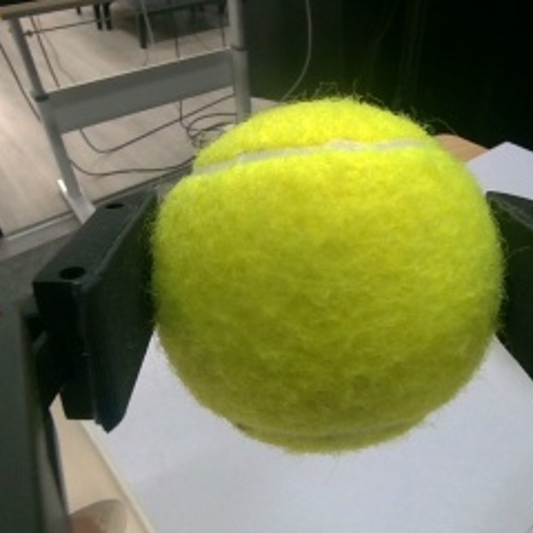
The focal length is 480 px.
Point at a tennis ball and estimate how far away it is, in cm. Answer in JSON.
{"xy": [325, 247], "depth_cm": 7.8}
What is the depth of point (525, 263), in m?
0.095
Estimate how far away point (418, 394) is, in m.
0.087
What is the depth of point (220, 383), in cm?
9.0
